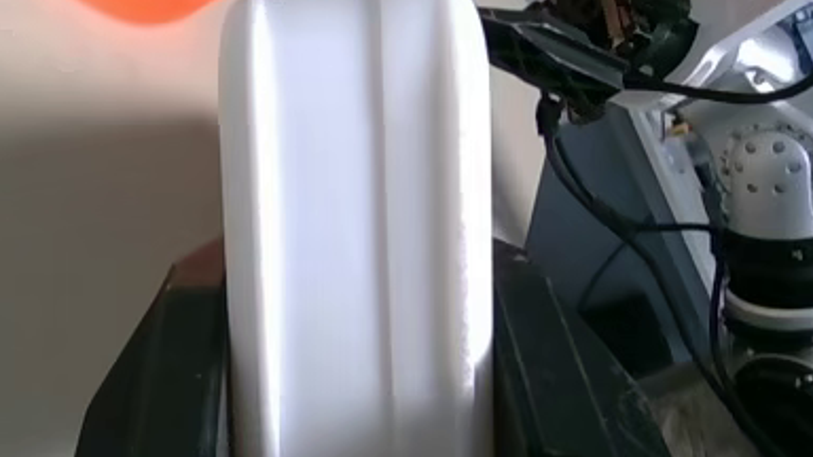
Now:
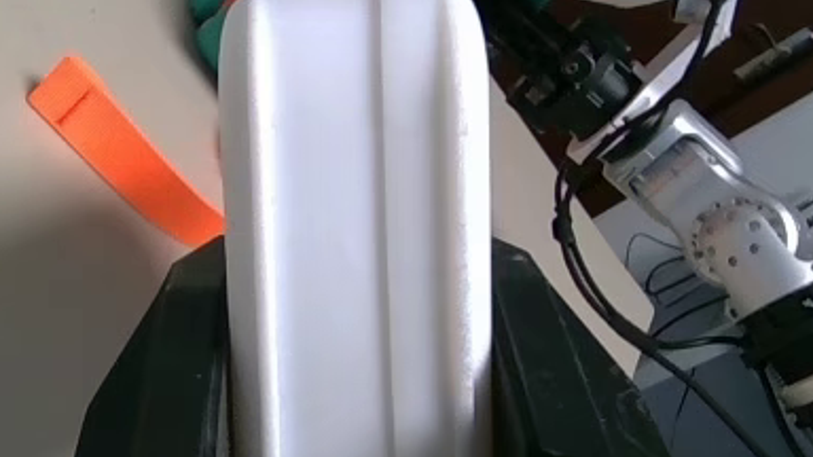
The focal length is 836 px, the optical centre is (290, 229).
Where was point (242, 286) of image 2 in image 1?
moved
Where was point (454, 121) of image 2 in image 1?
moved
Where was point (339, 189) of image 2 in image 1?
moved
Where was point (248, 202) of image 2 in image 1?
moved
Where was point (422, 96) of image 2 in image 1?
moved
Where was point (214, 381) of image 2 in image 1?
on the gripper
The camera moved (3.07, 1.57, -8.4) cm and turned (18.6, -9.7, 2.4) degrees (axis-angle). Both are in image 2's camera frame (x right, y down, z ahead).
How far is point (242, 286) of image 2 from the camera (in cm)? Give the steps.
In image 1: it moved, so can't triangulate
Estimated depth ≈ 9.4 cm
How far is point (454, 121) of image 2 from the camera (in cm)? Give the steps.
In image 1: it moved, so can't triangulate
Estimated depth ≈ 9.2 cm
